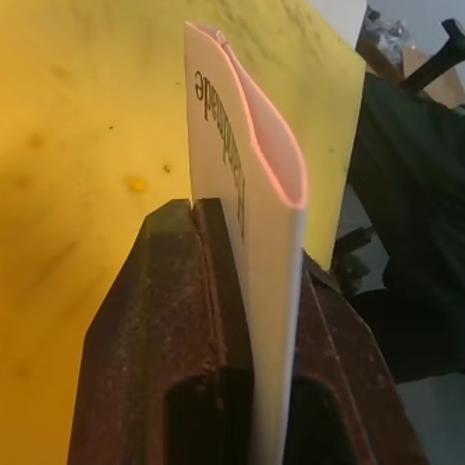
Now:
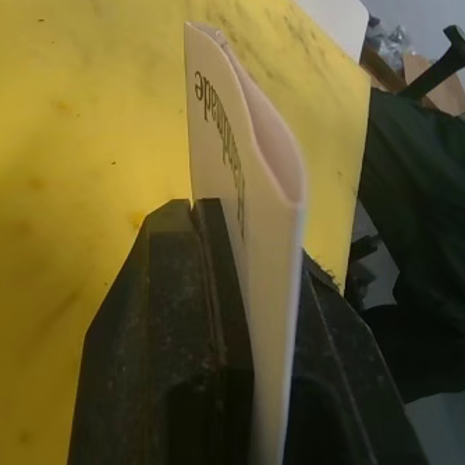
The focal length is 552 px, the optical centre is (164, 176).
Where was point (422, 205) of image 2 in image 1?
[416, 196]
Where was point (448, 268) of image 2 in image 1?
[440, 258]
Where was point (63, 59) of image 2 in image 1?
[64, 28]
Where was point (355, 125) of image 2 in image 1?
[349, 107]
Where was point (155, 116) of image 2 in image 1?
[152, 86]
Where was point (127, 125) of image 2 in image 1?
[125, 94]
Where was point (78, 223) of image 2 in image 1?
[76, 181]
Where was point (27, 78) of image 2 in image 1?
[29, 44]
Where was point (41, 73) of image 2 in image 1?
[42, 39]
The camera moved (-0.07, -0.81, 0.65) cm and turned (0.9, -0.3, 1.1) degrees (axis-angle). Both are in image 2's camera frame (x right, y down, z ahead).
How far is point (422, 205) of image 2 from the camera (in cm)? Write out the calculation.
Match in image 1: (416, 196)
Lens distortion: small
With the camera's turn undone = (416, 196) rotated by (-0.9, 0.3, -1.1) degrees = (420, 200)
Disparity in y = 200 - 205 = -5 px, too small to triangulate
Estimated depth ≈ 95.0 cm
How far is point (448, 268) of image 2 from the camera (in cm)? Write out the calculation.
Match in image 1: (440, 258)
Lens distortion: small
With the camera's turn undone = (440, 258) rotated by (-0.9, 0.3, -1.1) degrees = (446, 262)
Disparity in y = 262 - 268 = -6 px, too small to triangulate
Estimated depth ≈ 89.1 cm
